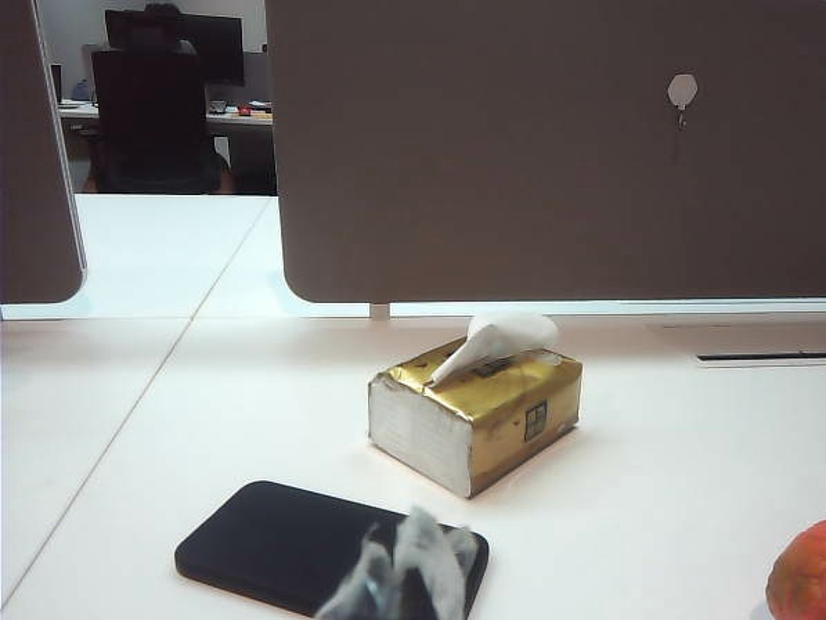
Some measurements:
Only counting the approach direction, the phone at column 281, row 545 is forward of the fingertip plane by 18.3 cm.
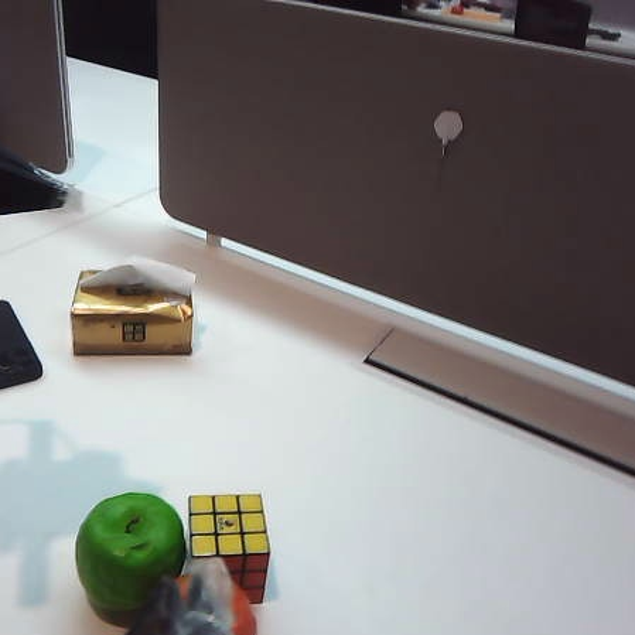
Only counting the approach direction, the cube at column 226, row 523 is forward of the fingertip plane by 27.2 cm.
